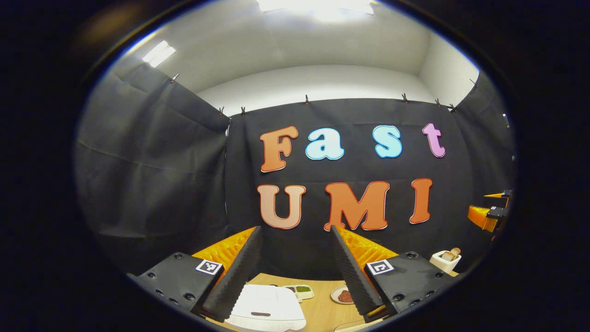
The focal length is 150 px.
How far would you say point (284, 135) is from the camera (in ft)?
3.287

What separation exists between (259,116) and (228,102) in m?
1.261

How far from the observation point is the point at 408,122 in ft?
2.340

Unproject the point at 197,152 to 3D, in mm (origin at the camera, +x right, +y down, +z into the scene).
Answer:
(-652, -112, 818)

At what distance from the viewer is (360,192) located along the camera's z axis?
723 mm

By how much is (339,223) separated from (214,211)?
0.825 meters

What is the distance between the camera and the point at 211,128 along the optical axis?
985mm

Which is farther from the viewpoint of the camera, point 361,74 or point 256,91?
point 256,91

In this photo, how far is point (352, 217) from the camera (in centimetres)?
69.8

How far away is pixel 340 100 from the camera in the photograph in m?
0.971

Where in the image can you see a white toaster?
(445, 261)

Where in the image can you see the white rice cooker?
[268,306]

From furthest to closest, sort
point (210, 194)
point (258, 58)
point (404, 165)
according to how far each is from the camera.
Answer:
1. point (258, 58)
2. point (210, 194)
3. point (404, 165)

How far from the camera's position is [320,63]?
5.856 ft

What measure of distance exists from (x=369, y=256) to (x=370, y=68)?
2.476 metres

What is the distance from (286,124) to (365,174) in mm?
679

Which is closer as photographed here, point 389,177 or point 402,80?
point 389,177

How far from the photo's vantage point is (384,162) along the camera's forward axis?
2.349 feet

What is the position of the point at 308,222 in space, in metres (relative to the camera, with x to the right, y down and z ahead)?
(0.073, 0.351, 0.785)
